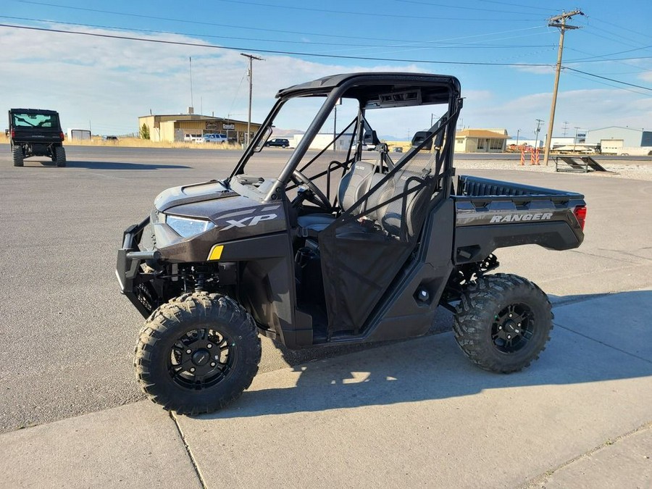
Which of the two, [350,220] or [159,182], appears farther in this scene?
[159,182]

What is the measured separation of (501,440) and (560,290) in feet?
10.9

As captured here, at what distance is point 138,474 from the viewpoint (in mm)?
2510

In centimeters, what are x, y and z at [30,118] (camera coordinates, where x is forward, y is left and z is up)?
(1864, 1105, 472)

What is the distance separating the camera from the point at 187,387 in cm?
302

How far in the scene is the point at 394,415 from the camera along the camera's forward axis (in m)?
3.13

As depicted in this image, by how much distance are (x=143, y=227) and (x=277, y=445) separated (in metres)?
1.98

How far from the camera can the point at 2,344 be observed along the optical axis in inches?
151

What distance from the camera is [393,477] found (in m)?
2.57

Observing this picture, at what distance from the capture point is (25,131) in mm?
18375

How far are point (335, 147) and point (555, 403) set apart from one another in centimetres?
259

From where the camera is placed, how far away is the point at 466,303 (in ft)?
12.1

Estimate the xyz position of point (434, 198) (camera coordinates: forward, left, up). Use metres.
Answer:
(3.44, -0.75, 0.32)

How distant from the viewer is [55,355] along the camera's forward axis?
3.72m

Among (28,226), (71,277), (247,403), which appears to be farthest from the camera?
(28,226)

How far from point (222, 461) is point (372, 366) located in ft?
4.81

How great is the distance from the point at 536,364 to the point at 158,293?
2.91 metres

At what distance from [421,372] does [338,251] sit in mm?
1198

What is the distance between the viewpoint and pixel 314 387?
11.2 feet

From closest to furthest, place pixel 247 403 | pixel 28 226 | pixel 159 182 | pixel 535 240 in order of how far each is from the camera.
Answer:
1. pixel 247 403
2. pixel 535 240
3. pixel 28 226
4. pixel 159 182

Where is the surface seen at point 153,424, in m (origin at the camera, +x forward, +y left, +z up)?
(2.92, 1.01, -1.06)

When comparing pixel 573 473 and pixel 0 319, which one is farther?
pixel 0 319

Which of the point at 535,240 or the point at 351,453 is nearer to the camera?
the point at 351,453
